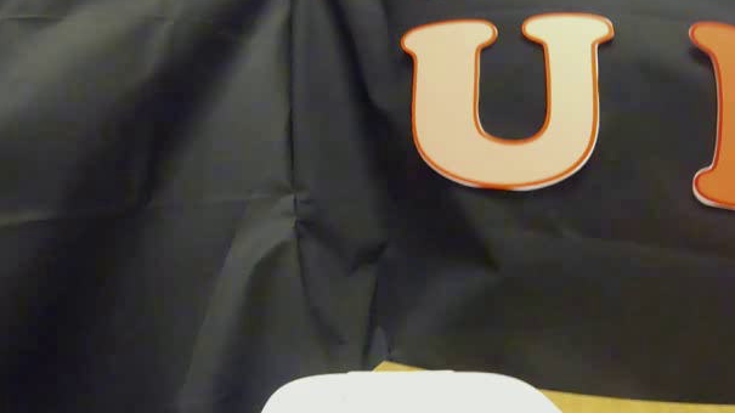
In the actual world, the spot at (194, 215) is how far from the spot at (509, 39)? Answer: 613 millimetres
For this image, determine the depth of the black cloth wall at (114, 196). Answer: Somewhere near 527 millimetres.
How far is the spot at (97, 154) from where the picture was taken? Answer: It's roughly 497 millimetres from the lens.
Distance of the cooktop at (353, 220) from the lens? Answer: I can't spot any cooktop.
